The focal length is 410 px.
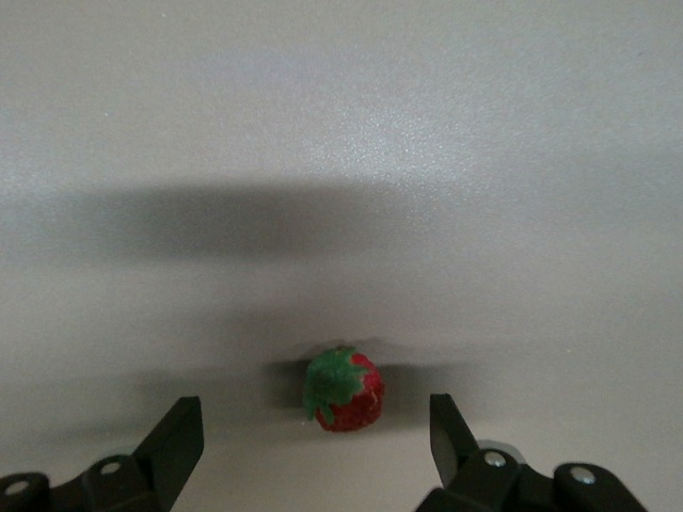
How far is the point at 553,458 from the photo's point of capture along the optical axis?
0.179 meters

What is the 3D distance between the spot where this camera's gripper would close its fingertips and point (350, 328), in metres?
0.034

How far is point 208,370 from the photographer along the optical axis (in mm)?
167

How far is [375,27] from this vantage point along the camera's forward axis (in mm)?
147

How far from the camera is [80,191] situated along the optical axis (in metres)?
0.153

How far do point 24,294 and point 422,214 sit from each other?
0.157 meters

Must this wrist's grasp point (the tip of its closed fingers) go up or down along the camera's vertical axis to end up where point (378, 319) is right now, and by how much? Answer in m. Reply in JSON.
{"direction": "up", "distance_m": 0.035}

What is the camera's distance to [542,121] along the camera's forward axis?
0.154 m

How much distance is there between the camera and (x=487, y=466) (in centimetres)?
10.4

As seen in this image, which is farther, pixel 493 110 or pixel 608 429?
pixel 608 429

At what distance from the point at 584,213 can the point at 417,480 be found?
0.132 metres

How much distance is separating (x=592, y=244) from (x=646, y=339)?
4.9 cm

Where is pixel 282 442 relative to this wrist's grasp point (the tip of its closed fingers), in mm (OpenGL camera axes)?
(-15, -18, -10)

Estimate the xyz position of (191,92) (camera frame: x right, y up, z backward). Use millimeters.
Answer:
(-55, 60, -148)

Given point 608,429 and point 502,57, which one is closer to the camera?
point 502,57

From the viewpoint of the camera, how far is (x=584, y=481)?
9.5 centimetres

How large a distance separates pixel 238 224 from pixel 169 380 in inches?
2.77

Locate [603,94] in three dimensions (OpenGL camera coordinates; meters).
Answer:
(0.097, 0.061, -0.153)

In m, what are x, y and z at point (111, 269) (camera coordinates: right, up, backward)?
(-0.090, -0.004, -0.158)

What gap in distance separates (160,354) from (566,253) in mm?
167

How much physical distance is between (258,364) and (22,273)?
97 mm

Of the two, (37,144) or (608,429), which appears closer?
(37,144)

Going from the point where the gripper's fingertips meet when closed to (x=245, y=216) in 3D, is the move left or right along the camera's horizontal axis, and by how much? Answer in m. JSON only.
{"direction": "left", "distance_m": 0.026}

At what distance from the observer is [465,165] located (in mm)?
156

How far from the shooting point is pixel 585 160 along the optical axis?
0.157 meters
